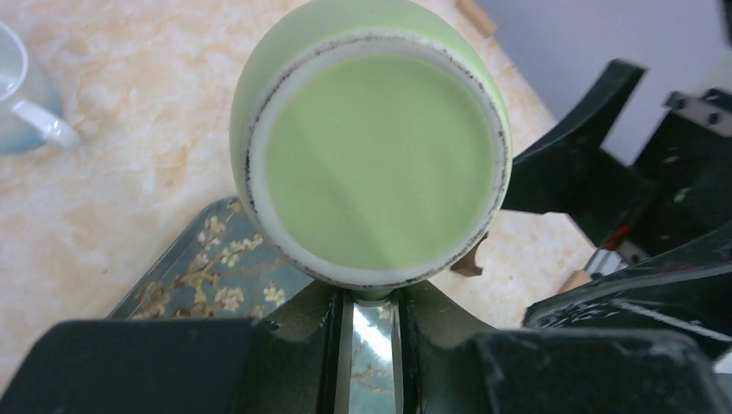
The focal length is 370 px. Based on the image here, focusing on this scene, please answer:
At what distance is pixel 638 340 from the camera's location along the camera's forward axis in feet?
0.109

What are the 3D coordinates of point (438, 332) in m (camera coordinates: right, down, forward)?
(0.012, 0.023, 0.069)

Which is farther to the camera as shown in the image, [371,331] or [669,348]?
[371,331]

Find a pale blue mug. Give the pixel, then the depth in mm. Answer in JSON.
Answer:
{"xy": [21, 122], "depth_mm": 295}

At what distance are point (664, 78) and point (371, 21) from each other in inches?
26.62

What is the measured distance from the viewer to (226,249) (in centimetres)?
38.4

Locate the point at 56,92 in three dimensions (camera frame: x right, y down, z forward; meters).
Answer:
(-0.301, -0.109, 0.352)

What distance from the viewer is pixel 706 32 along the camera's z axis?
49.6 cm

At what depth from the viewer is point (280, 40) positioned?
7.6 cm

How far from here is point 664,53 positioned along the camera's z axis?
539 millimetres

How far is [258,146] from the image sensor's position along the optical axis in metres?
0.073

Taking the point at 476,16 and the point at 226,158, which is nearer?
the point at 226,158

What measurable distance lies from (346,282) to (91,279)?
14.00 inches

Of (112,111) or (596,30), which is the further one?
(596,30)

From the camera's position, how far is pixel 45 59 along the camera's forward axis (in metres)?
0.367

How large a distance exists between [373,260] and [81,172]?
0.390 metres

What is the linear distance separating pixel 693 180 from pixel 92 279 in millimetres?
448

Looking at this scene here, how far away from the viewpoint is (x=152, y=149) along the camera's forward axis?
1.261 ft
